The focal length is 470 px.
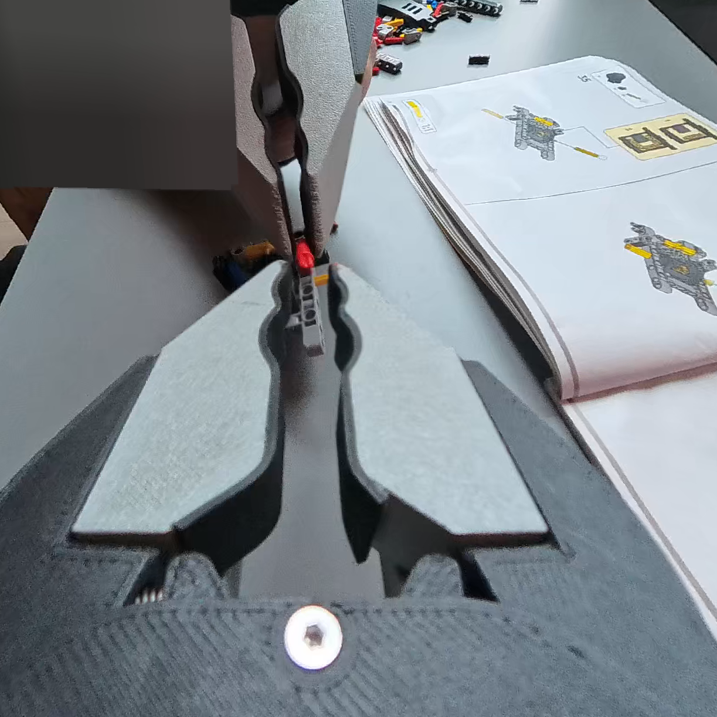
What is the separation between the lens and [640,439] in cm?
19.9

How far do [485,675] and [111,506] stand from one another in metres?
0.051

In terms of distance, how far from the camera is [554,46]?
1.264ft

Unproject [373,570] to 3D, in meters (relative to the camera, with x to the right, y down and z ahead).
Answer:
(0.003, 0.072, 0.174)

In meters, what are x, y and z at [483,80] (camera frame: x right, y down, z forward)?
(0.093, -0.216, 0.356)

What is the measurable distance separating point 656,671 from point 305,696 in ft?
0.125

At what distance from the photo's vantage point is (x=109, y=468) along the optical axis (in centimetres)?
7.1

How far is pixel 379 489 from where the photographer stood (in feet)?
0.239

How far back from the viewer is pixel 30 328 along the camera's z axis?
22.8 cm

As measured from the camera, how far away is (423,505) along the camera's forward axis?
2.80 inches

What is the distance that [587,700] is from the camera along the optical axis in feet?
0.170

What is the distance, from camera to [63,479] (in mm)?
69

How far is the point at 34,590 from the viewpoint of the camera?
56mm

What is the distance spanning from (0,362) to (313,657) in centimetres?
23.9

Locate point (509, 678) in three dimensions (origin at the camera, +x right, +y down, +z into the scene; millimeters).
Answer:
(14, 31, 52)
